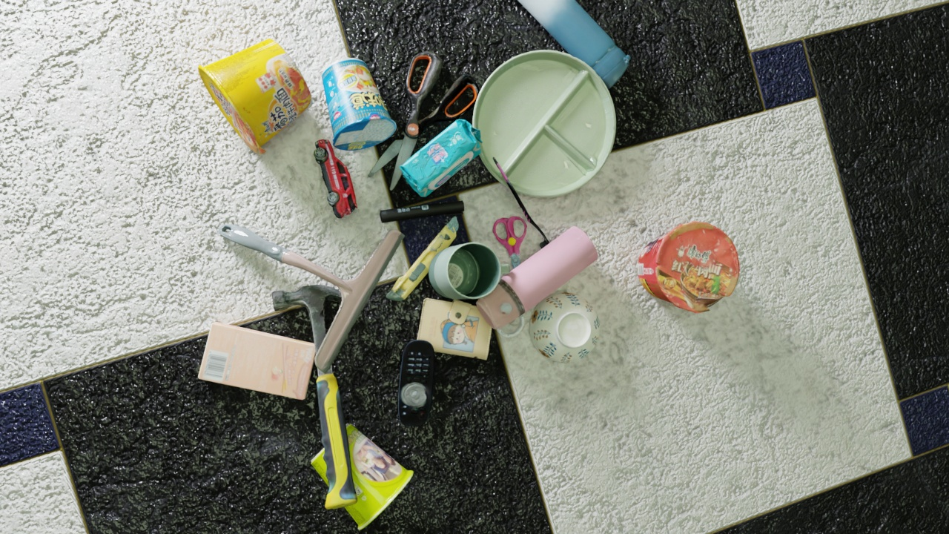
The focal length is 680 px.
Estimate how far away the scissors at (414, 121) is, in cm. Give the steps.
Opposite edges: (440, 58), (368, 176)
Real size across the line of sight: about 21.5 cm
Apparent size = sqrt((440 - 368)^2 + (176 - 58)^2) = 138 px
Distance = focal length * real size / apparent size = 680 * 21.5 / 138 = 105.9 cm
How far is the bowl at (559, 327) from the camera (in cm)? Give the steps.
Opposite edges: (563, 291), (563, 362)
Real size across the line of sight: about 11.2 cm
Apparent size = 362 - 291 = 71 px
Distance = focal length * real size / apparent size = 680 * 11.2 / 71 = 107.3 cm
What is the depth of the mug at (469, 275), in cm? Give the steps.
Opposite edges: (428, 272), (501, 272)
Real size across the line of sight: about 11.0 cm
Apparent size = 501 - 428 = 73 px
Distance = focal length * real size / apparent size = 680 * 11.0 / 73 = 102.5 cm
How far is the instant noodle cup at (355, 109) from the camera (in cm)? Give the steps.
Opposite edges: (350, 58), (365, 148)
Real size across the line of sight: about 13.6 cm
Apparent size = sqrt((365 - 350)^2 + (148 - 58)^2) = 91 px
Distance = focal length * real size / apparent size = 680 * 13.6 / 91 = 101.6 cm
